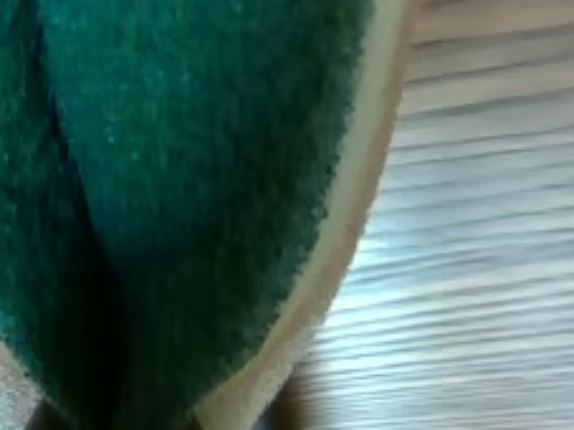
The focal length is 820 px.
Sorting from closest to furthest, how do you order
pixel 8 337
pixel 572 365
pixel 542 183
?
pixel 8 337 → pixel 542 183 → pixel 572 365

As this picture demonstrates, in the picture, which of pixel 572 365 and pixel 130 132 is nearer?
pixel 130 132

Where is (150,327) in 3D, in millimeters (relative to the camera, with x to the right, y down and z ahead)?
(-14, 12, 86)

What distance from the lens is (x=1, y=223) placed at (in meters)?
0.083

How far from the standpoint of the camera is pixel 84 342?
0.278 ft

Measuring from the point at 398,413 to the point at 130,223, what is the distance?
0.191 m

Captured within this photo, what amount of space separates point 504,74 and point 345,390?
10.8 cm

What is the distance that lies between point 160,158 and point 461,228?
0.152 meters

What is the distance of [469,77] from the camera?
20.3 cm

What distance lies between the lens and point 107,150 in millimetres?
86

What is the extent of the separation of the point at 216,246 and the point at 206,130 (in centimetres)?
1.2

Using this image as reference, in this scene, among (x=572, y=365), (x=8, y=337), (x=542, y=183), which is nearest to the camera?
(x=8, y=337)

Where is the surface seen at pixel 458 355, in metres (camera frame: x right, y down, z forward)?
(0.046, 0.038, 0.248)

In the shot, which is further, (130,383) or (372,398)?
(372,398)

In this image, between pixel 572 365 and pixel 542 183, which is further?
pixel 572 365

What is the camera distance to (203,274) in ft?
0.279

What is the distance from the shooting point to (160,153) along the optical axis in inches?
3.33

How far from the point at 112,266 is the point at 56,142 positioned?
0.015 metres

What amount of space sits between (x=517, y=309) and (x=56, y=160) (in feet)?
0.576

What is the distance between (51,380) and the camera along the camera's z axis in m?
0.082

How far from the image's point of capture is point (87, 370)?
8.4cm

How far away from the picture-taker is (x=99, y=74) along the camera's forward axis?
85 millimetres

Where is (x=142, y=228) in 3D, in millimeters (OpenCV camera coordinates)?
(-15, 2, 86)
